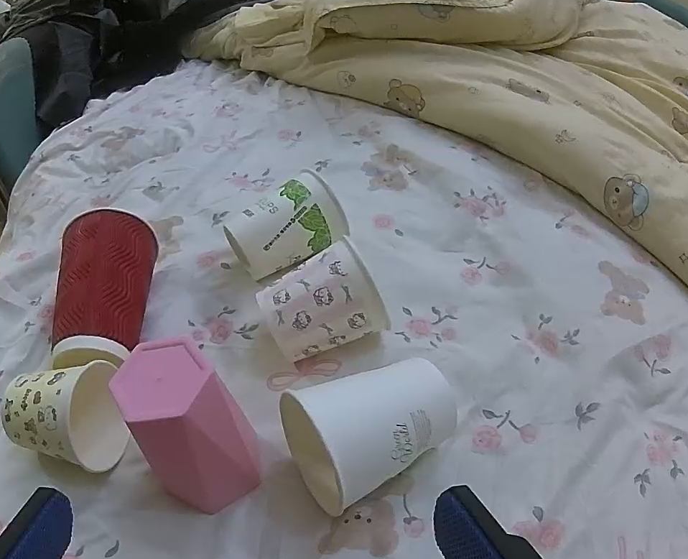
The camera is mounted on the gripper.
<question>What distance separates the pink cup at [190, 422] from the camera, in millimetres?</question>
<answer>Approximately 174 mm</answer>
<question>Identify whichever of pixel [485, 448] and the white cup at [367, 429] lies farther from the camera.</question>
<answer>Pixel [485, 448]</answer>
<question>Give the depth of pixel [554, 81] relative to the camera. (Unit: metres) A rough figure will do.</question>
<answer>Approximately 0.47 m</answer>
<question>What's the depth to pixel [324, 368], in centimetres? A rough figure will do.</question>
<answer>Approximately 29 cm</answer>
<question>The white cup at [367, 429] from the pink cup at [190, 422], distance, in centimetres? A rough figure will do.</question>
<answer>Approximately 8 cm</answer>
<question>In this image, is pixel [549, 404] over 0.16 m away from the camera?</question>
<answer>Yep</answer>
